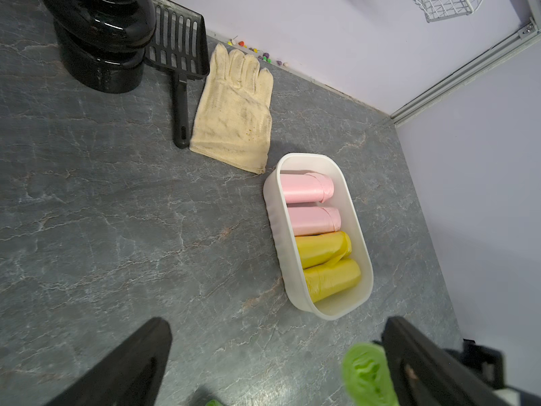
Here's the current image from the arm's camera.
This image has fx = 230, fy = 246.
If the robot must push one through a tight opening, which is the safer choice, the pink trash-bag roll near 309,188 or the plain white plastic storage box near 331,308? the pink trash-bag roll
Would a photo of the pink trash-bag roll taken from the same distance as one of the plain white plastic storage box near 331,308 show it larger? no
